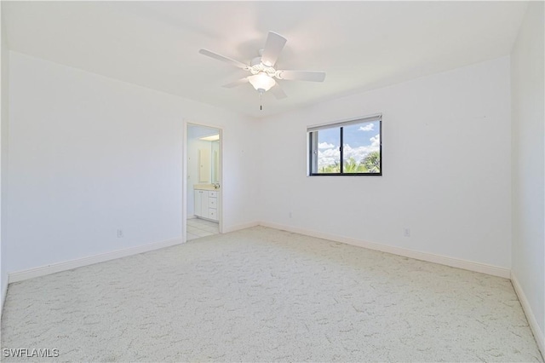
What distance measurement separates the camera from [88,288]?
2.26 m

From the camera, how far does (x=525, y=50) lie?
1.93 meters

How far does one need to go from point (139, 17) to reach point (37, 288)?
263 centimetres

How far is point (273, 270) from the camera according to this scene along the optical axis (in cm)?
273

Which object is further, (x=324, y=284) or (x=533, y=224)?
(x=324, y=284)

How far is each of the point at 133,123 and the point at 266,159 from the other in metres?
2.53

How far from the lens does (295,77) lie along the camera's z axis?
7.63 ft

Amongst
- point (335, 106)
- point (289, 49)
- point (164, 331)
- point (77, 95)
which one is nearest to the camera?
point (164, 331)

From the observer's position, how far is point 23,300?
80.1 inches

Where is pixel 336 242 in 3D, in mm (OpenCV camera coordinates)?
(1047, 992, 3852)

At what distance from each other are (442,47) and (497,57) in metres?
0.76

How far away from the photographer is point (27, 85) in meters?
2.49

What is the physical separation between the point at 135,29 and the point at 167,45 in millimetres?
297

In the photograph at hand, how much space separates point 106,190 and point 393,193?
3832mm

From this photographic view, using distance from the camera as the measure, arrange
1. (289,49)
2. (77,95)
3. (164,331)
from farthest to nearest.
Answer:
(77,95)
(289,49)
(164,331)

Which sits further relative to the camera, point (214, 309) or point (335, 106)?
point (335, 106)

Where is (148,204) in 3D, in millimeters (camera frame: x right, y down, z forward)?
(-1815, 343, 3465)

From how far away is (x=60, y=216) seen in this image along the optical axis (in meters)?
2.69

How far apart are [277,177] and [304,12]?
326cm

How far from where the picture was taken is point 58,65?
266 centimetres

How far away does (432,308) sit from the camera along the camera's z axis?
6.30 feet

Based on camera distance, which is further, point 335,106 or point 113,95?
point 335,106

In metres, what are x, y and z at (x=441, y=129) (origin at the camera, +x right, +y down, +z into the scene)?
(2.07, -0.63, 2.89)
